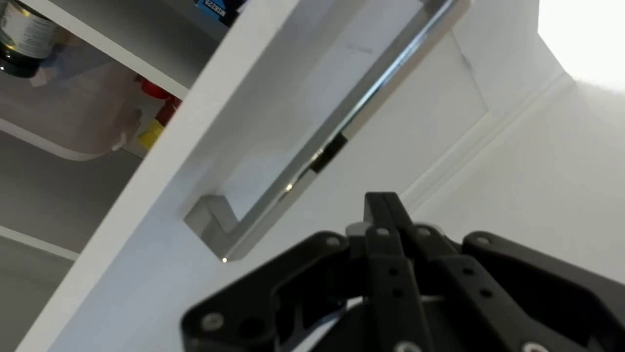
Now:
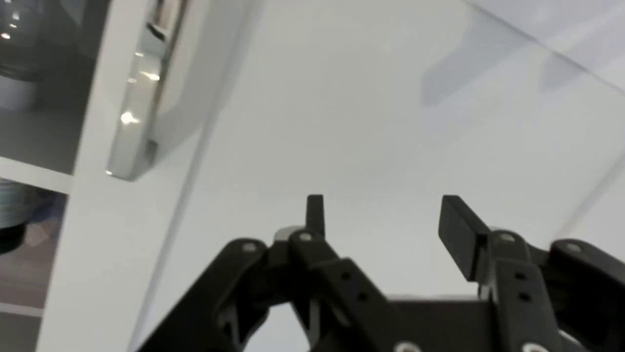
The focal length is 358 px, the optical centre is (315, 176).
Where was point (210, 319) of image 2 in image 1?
on the gripper
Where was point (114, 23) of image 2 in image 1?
out of view
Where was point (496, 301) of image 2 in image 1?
on the gripper
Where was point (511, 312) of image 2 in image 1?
on the gripper
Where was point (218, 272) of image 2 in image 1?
on the gripper
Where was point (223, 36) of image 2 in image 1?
out of view
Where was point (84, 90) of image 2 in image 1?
out of view
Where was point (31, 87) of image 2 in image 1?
out of view
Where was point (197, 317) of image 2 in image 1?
on the gripper
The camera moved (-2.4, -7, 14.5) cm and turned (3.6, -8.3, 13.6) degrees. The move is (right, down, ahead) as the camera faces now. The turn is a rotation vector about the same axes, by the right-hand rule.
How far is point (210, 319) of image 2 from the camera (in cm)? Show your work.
Same point in image 1: it moves with the camera, so can't triangulate
Depth by eye ≈ 8.6 cm
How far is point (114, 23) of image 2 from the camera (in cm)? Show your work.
Same point in image 1: out of view, so can't triangulate
Depth by eye ≈ 16.3 cm
